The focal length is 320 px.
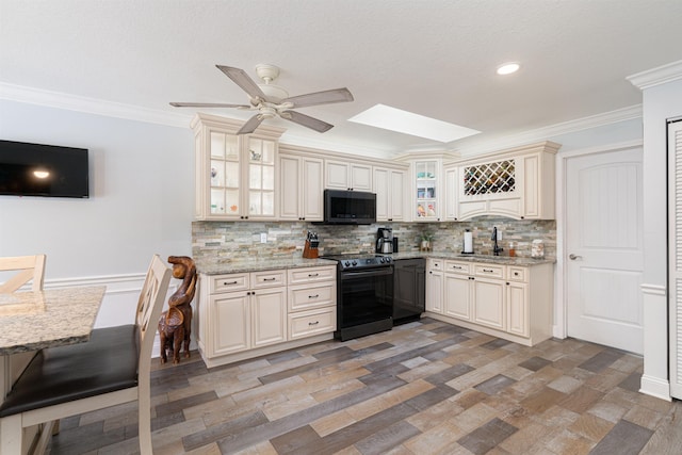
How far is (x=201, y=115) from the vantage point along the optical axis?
3.11 metres

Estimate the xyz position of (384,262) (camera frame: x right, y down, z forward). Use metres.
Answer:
(0.54, 0.44, 4.00)

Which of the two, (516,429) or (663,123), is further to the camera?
(663,123)

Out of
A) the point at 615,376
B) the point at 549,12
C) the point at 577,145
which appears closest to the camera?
the point at 549,12

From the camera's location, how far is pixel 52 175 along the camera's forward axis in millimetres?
2812

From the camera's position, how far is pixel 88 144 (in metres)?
3.02

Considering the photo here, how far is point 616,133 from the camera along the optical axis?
3.38 m

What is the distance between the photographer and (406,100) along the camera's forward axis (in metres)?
3.03

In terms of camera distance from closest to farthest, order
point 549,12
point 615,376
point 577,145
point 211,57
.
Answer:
point 549,12 → point 211,57 → point 615,376 → point 577,145

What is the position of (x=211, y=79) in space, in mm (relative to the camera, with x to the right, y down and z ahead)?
(-1042, -1192, 2584)

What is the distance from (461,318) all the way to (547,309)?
95cm

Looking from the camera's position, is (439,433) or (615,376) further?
(615,376)

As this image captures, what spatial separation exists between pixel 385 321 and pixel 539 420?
78.1 inches

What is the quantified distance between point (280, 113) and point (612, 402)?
3.28 m

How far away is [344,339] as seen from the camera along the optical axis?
367cm

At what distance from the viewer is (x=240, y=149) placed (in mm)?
3385

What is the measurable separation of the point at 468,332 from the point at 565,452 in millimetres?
2083

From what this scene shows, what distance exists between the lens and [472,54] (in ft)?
7.29

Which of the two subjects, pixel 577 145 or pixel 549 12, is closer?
pixel 549 12

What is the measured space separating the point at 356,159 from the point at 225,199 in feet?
5.99

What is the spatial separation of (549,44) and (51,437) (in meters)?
4.05

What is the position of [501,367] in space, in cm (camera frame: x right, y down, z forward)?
(150, 130, 300)

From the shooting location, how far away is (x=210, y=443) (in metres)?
1.96
